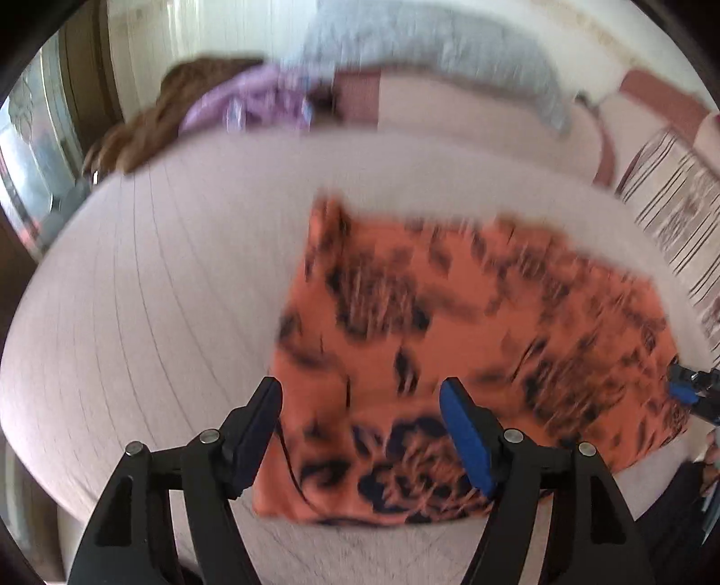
* **distance from camera to the purple garment at <252, 105>:** 0.388 meters.
* **the pale pink quilted bed at <158, 292> depth value:** 0.210 meters.
* **viewer distance to the spot at <234, 387>:** 0.168 meters.
* **depth to the spot at <560, 351>:** 0.177 meters.
* **depth to the spot at <394, 175>:** 0.347 meters.
* **distance from camera to the spot at <449, 217>:** 0.297 meters.
* **the spot at <418, 372> camera range:** 0.163 meters.
